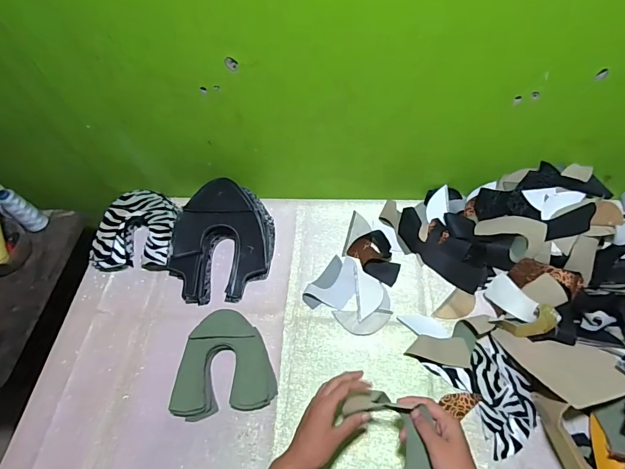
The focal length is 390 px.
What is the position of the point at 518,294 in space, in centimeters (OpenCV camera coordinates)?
(36.3, 10.5, 66.7)

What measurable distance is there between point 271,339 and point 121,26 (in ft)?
1.847

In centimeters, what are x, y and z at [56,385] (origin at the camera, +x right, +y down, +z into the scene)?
(-45.2, 26.7, 71.6)

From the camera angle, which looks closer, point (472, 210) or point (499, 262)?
point (499, 262)

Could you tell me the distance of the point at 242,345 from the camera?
0.695 meters

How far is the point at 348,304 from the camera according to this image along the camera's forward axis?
0.735 meters

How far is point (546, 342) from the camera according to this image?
2.069 ft

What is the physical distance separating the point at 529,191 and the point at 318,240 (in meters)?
0.425

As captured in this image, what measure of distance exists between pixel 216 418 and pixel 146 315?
0.832 feet

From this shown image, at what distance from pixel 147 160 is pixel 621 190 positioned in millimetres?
1001

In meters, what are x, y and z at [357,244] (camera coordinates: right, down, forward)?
(0.093, 0.020, 0.789)

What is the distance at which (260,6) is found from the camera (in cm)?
53.8

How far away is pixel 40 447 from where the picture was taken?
2.179 feet

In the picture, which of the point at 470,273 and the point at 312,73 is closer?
the point at 312,73

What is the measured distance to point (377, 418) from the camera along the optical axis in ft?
2.046

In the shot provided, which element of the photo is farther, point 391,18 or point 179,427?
point 179,427

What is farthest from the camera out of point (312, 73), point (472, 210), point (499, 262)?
point (472, 210)

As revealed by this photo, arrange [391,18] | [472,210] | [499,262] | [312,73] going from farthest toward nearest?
[472,210]
[499,262]
[312,73]
[391,18]

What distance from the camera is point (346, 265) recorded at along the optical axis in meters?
0.781

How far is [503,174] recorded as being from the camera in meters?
0.757

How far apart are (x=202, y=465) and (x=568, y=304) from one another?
0.644 metres

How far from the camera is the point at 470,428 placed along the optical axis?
609 mm

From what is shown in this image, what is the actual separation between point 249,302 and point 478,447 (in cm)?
46.1
